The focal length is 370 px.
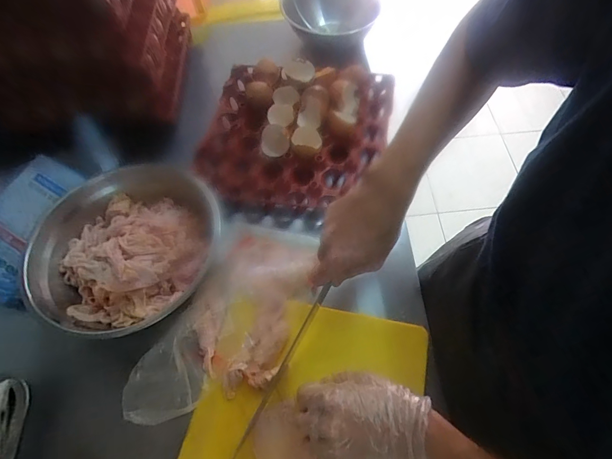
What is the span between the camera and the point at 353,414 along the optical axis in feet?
1.059

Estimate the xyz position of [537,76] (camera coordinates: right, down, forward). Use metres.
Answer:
(0.225, -0.149, 0.340)

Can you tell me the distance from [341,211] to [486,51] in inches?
7.89

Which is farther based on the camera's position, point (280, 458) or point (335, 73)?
point (335, 73)

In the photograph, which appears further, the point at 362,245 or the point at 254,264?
the point at 254,264

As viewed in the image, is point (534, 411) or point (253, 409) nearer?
point (534, 411)

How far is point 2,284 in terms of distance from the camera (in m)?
0.500

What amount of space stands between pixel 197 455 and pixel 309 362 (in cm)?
14.7

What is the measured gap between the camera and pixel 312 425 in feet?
1.108

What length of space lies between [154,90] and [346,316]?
0.435 m

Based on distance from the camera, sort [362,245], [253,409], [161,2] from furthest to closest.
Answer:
1. [161,2]
2. [253,409]
3. [362,245]

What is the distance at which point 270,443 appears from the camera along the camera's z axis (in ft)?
1.294

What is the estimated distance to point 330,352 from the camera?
42.8cm

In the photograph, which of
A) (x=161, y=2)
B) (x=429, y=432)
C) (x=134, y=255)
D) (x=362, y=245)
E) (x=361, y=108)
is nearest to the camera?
(x=429, y=432)

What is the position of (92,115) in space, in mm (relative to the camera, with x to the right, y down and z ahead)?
(-322, -173, 587)

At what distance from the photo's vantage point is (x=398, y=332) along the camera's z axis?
430 millimetres

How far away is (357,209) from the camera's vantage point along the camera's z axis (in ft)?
1.185

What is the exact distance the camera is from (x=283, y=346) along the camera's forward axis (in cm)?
43.1

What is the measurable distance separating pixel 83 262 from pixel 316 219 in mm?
302

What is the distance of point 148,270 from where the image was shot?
0.459 meters

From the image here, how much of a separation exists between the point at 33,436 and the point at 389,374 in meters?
0.394

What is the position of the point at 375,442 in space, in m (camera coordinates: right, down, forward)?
(0.060, 0.180, 0.306)

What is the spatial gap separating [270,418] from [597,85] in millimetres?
451
